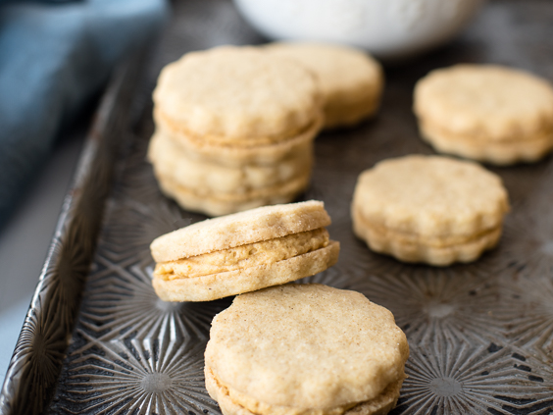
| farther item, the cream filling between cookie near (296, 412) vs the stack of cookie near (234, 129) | The stack of cookie. |
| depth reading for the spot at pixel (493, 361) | 367 mm. |
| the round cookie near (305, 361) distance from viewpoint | 337 mm. |
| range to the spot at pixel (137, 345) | 369 mm. |
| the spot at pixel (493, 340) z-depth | 375 mm. |
